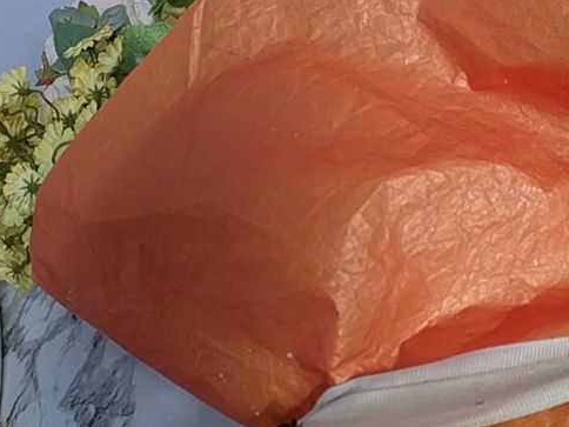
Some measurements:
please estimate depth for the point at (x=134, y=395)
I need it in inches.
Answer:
6 in
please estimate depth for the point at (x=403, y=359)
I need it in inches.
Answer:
4 in
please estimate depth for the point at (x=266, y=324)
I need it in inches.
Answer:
4 in
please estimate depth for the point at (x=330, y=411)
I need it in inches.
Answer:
4 in
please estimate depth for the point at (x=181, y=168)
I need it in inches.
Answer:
4 in
